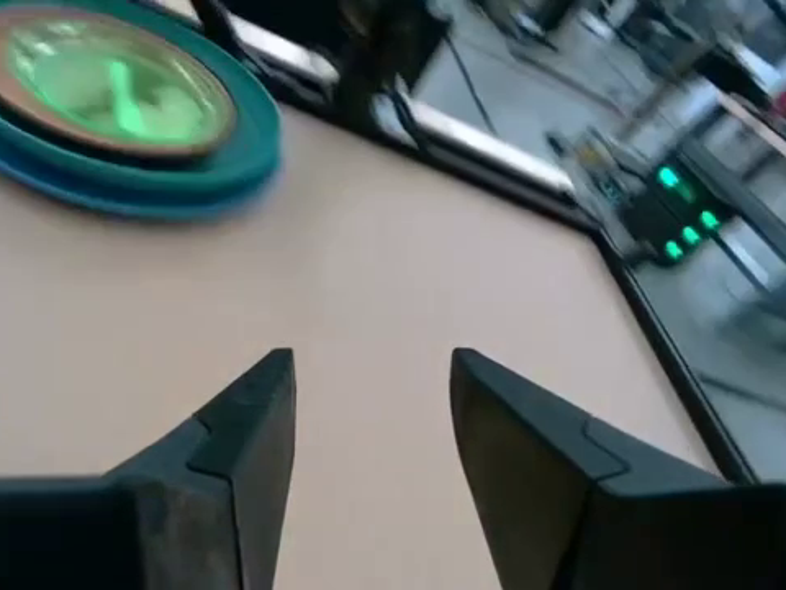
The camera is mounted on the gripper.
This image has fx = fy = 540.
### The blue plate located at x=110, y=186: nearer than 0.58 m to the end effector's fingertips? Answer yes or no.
Yes.

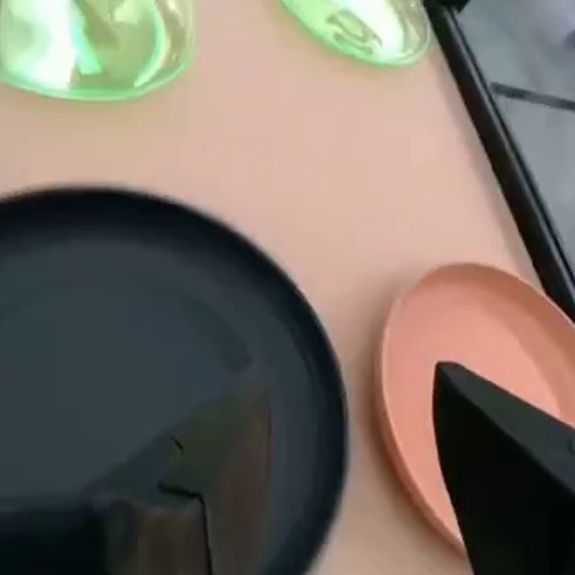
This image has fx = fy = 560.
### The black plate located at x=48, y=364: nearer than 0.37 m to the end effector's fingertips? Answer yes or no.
Yes.

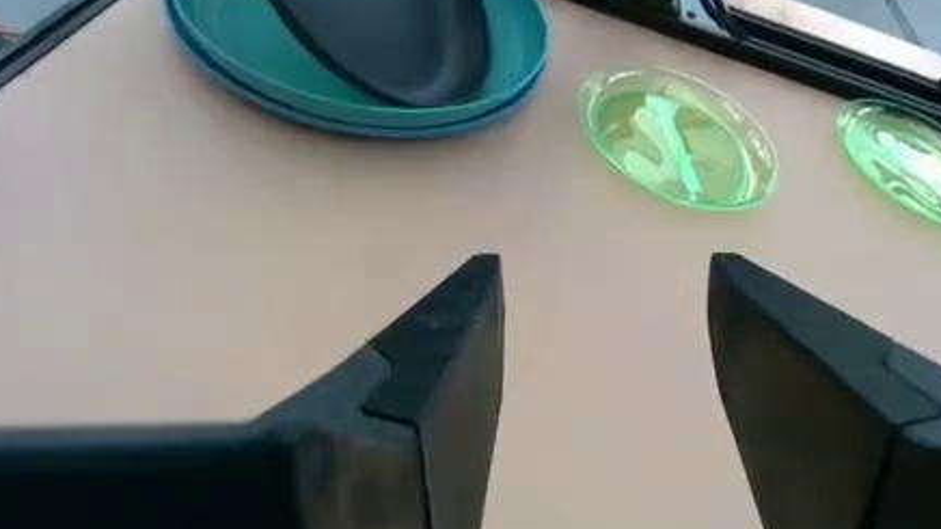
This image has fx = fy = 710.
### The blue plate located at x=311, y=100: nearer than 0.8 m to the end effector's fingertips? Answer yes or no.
Yes.

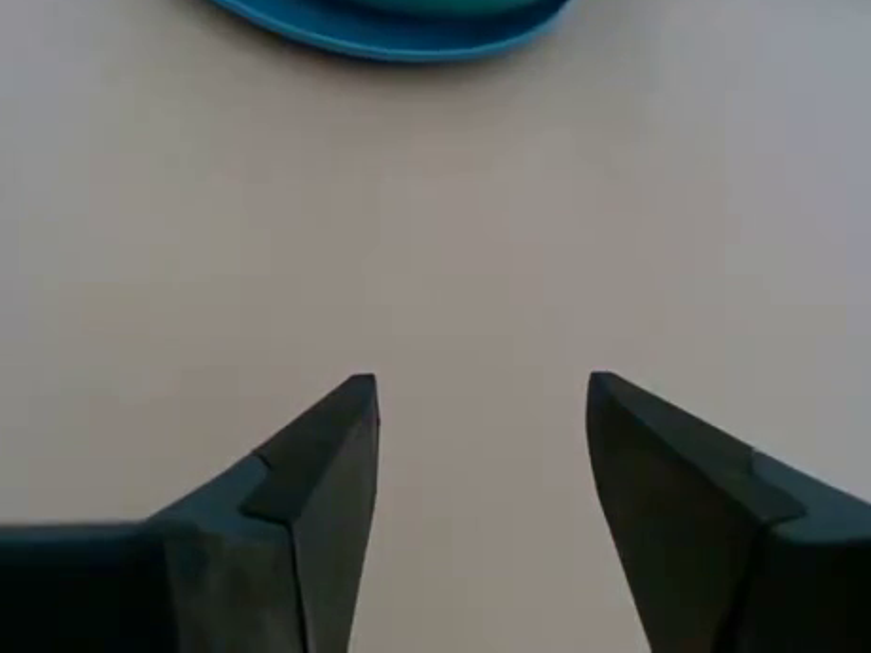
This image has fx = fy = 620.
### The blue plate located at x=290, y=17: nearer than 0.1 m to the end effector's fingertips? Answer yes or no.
No.

